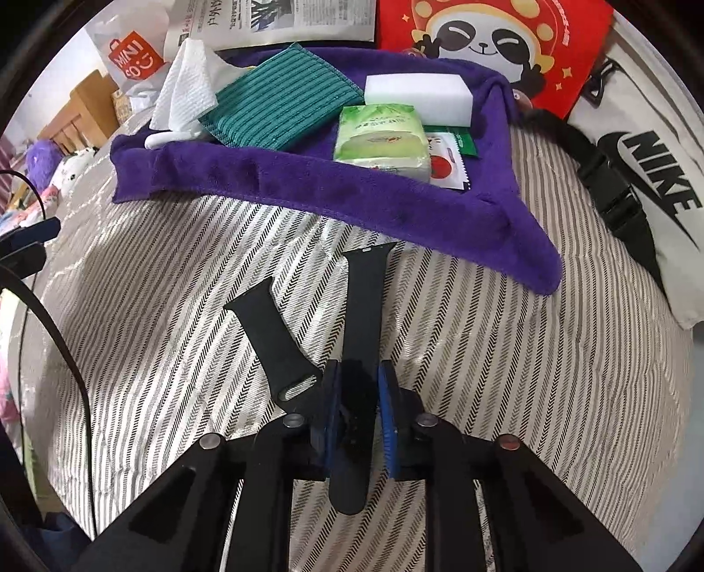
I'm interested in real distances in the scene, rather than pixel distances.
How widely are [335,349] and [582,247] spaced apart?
195 millimetres

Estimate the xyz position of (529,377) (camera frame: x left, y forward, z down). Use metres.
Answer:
(-0.093, 0.121, 0.042)

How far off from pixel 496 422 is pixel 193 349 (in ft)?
0.549

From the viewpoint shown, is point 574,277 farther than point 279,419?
Yes

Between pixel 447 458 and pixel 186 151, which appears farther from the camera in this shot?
pixel 186 151

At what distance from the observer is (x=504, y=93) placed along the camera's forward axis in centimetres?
17.1

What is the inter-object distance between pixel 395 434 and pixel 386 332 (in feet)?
0.206

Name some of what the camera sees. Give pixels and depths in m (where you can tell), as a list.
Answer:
- green tissue pack (383, 139): 0.130 m
- striped bedspread (506, 352): 0.126 m
- white sponge block (416, 95): 0.150 m
- purple towel (335, 194): 0.136 m
- Nike bag (651, 176)
- teal striped cloth (282, 106): 0.160 m

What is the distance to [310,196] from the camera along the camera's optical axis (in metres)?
0.142

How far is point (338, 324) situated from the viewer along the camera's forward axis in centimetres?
13.5

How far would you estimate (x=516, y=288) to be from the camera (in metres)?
0.139

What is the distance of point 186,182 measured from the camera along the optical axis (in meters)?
0.153

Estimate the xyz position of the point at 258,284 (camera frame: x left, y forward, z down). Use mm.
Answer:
(55, 143, -8)

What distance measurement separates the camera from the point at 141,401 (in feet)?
0.386

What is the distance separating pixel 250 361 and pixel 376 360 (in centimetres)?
6.4

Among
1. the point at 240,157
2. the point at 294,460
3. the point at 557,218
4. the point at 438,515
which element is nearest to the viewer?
the point at 438,515

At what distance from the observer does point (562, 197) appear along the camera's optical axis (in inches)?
6.63

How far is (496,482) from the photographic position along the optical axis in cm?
5.4
